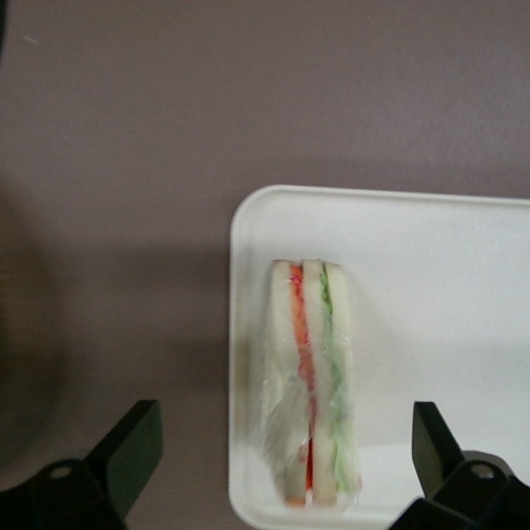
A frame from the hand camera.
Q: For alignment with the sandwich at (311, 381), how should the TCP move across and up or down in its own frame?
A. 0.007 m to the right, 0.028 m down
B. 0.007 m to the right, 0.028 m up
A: A
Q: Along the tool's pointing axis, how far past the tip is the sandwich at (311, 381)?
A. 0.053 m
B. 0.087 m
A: B
